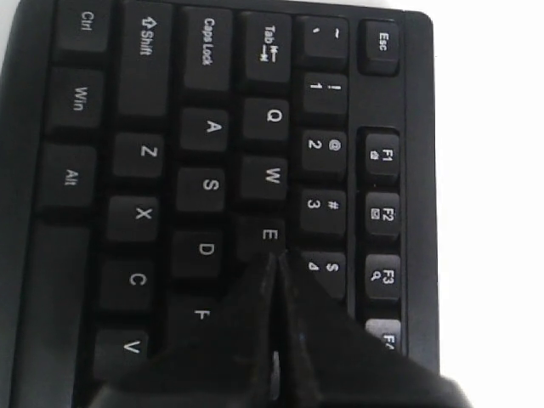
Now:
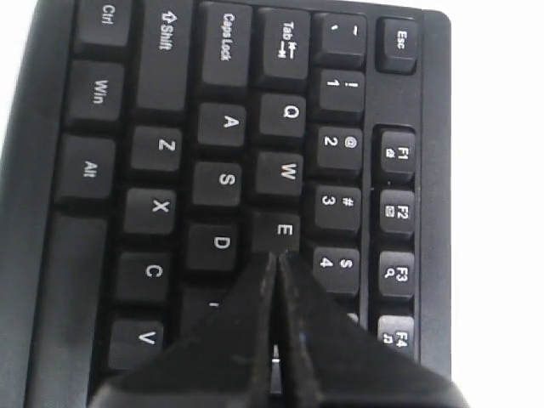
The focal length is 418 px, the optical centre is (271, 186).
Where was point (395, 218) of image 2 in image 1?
[381, 220]
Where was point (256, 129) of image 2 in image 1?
[239, 133]
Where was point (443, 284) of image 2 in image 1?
[430, 285]
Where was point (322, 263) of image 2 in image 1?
[308, 268]
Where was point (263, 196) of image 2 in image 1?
[248, 201]
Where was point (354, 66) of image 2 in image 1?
[337, 69]
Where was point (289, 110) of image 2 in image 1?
[272, 114]
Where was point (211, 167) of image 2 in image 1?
[194, 172]
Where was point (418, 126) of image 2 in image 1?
[402, 127]
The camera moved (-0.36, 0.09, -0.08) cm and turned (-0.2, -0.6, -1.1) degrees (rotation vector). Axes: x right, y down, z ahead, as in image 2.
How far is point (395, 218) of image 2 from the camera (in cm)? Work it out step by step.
In image 1: (381, 220)
Lens distortion: small
Without the rotation = (381, 220) rotated by (0.2, 0.6, 1.1) degrees = (385, 221)
Disparity in x = 385 − 395 = -10 px
Pixels from centre = 385 − 271 = 114 px
Depth = (focal length × move right − pixels from centre × move ahead) / disparity = (418 × (-0.36) − 114 × (-0.08)) / (-10) = (-150.48 − (-9.12)) / (-10) = -141.36 / (-10) = 14.1 cm
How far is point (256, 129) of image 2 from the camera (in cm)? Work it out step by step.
In image 1: (239, 133)
Lens distortion: small
Without the rotation = (239, 133) rotated by (0.2, 0.6, 1.1) degrees = (244, 131)
Disparity in x = 244 − 256 = -12 px
Pixels from centre = 244 − 271 = -27 px
Depth = (focal length × move right − pixels from centre × move ahead) / disparity = (418 × (-0.36) − (-27) × (-0.08)) / (-12) = (-150.48 − 2.16) / (-12) = -152.64 / (-12) = 12.7 cm
